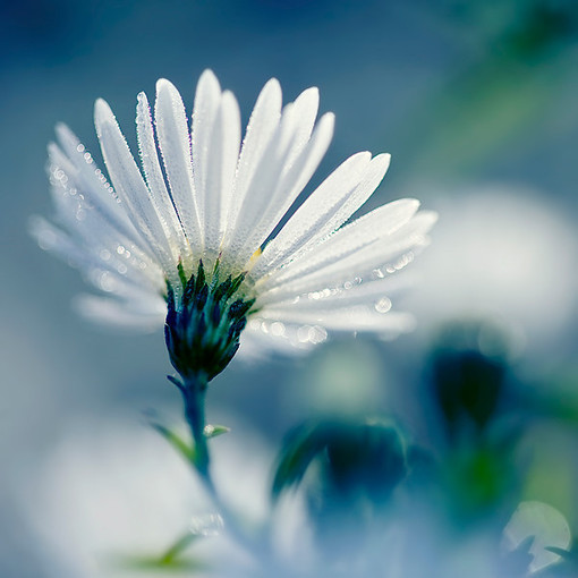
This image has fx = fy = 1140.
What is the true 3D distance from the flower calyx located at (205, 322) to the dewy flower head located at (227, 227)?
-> 0.7 cm
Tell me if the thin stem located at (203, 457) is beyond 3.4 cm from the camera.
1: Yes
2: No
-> 1
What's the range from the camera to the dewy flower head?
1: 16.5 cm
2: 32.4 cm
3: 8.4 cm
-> 3
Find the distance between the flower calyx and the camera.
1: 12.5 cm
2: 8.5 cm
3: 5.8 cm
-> 2
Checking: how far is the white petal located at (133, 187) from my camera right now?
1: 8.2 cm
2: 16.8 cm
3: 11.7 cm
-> 1
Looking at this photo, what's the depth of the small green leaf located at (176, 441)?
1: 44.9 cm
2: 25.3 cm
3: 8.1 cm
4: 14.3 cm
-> 3
